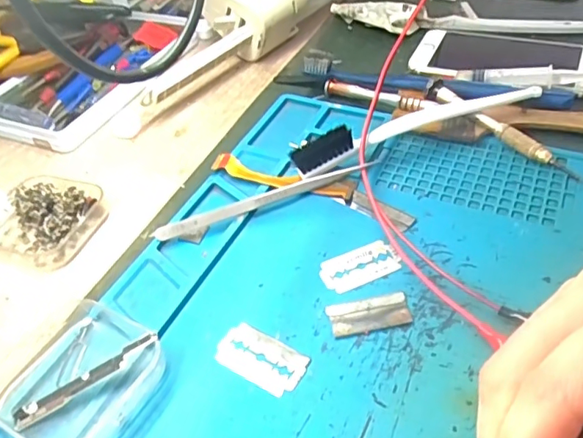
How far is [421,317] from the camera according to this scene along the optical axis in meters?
0.250

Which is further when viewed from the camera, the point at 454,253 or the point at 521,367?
the point at 454,253

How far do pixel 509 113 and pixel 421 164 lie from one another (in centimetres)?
7.2

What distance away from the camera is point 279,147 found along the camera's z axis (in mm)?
352

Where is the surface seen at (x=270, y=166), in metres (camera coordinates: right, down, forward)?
(-0.013, -0.034, 0.341)

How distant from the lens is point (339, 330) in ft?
0.817

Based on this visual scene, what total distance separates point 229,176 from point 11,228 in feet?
0.448

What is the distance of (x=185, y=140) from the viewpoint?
1.263ft

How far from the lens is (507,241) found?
27.8 cm

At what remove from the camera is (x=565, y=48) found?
40.5 cm

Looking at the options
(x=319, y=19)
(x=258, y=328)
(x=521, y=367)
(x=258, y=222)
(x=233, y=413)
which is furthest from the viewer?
(x=319, y=19)

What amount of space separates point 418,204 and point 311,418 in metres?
0.140

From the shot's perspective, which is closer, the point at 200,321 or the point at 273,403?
the point at 273,403

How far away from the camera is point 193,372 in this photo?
24.2 centimetres

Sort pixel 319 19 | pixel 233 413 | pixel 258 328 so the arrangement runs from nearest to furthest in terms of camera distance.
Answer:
1. pixel 233 413
2. pixel 258 328
3. pixel 319 19

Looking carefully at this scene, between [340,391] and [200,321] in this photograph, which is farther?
[200,321]

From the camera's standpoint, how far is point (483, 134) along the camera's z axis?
1.108ft

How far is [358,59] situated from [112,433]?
0.336 meters

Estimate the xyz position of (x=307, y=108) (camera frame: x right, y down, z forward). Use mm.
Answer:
(12, -80, 383)

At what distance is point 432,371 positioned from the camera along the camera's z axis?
0.231 metres

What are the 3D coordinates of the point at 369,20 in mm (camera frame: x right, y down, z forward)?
(68, -173, 461)

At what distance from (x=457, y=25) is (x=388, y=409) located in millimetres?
349

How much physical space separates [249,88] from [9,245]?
0.684 ft
